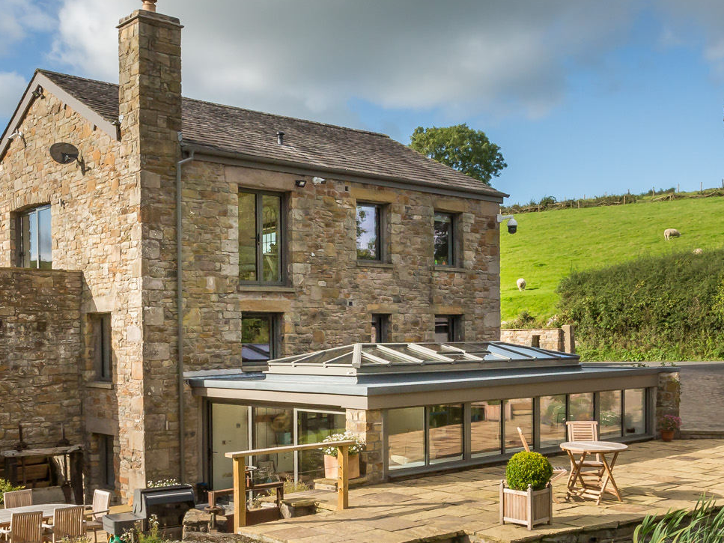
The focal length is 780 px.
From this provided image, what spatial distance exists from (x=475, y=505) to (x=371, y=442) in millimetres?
2329

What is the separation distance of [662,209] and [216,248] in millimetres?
36422

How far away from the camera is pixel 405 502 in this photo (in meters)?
11.0

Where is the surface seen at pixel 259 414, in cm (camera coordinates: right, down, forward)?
(-177, 248, 1287)

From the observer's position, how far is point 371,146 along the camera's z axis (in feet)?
62.3

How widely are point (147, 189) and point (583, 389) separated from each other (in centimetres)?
883

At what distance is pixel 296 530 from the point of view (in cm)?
949

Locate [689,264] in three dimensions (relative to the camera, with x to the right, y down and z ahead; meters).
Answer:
(11.80, -0.03, 29.42)

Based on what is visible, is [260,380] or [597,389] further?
[597,389]

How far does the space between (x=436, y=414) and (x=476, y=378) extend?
123 cm

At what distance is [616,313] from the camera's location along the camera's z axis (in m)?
30.4

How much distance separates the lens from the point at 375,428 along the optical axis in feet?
41.3

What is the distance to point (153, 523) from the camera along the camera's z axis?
32.4 ft

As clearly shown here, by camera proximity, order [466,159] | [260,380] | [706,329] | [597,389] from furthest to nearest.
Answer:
[466,159], [706,329], [597,389], [260,380]

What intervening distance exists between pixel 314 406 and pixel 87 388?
501 centimetres

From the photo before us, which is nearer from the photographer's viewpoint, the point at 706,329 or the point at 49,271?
the point at 49,271

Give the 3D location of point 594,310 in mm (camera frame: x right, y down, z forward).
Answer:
(8905, 1713, 30897)

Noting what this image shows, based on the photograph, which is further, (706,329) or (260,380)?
(706,329)

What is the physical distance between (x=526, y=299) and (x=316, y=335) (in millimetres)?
20785

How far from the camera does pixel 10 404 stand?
13.4 meters

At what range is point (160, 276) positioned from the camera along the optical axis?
1293 centimetres

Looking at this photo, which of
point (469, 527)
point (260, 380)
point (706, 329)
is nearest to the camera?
point (469, 527)

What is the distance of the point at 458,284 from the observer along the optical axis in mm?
18154
